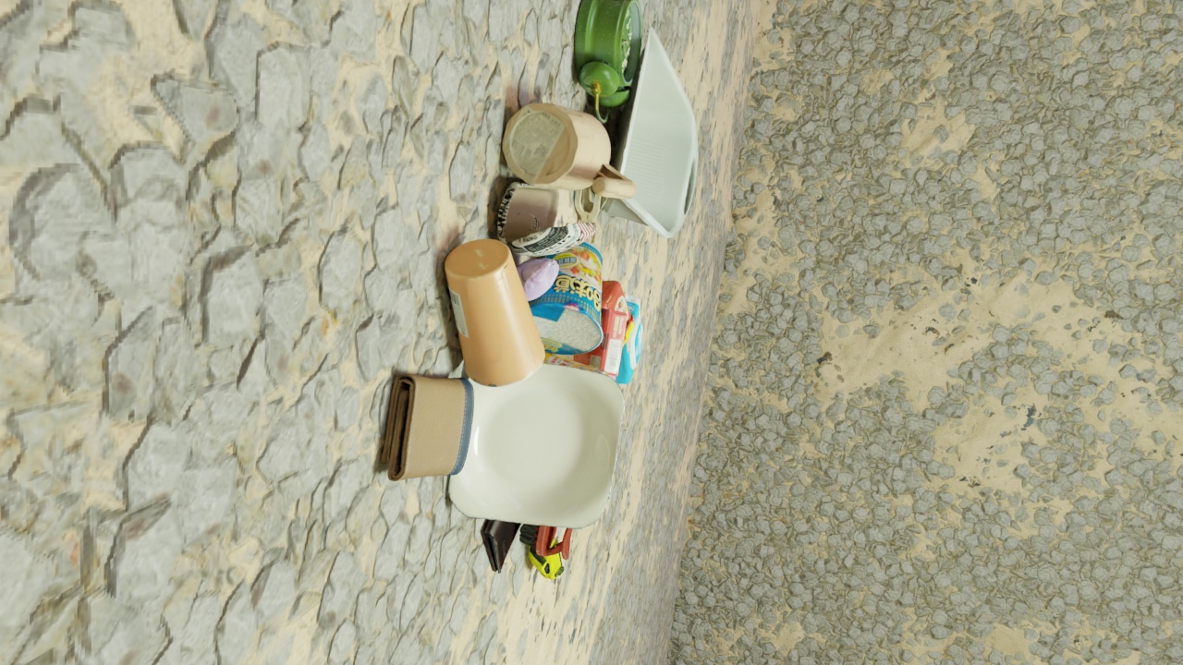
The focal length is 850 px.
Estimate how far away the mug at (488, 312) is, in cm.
77.1
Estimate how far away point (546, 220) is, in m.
0.845
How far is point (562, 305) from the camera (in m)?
0.918
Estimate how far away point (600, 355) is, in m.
1.018
